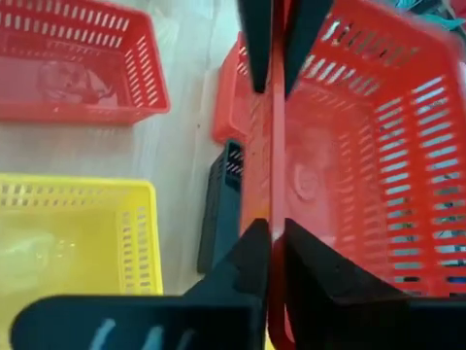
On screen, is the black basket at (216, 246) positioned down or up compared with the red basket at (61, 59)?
down
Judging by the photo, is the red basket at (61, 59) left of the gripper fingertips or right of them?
left
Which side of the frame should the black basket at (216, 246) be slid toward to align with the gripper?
right
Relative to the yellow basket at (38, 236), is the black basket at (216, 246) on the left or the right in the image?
right
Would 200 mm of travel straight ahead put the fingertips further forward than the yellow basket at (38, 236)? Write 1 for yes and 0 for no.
1
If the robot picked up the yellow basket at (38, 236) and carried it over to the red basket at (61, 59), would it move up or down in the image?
up
